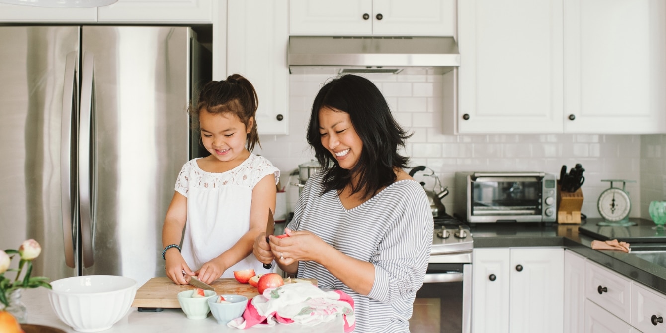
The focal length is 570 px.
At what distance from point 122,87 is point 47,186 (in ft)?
1.80

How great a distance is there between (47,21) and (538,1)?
2428 millimetres

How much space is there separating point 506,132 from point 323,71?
1.05 metres

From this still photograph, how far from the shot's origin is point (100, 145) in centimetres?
252

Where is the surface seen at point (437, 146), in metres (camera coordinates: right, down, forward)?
(0.60, -0.12, 3.24)

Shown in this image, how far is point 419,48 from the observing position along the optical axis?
2.81m

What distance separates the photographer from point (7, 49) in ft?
8.22

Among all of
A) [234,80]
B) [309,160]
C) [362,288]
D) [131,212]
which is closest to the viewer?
[362,288]

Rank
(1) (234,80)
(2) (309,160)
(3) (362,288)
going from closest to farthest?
1. (3) (362,288)
2. (1) (234,80)
3. (2) (309,160)

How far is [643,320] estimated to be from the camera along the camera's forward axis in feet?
6.65

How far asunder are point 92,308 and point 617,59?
274 cm

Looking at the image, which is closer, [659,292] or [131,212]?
[659,292]

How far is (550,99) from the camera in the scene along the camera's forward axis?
289 cm

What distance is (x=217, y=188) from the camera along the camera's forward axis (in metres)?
1.85

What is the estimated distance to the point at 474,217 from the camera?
9.66 ft

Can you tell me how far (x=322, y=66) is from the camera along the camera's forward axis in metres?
2.78

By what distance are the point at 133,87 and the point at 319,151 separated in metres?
1.27

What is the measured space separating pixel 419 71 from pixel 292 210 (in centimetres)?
107

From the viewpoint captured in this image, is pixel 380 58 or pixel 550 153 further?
pixel 550 153

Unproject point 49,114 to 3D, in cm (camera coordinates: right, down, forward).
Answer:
(-125, -23, 250)

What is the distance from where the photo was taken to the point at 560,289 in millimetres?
2658

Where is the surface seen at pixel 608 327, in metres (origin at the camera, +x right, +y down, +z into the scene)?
(1.12, 0.65, 2.29)

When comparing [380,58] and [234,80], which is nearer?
[234,80]
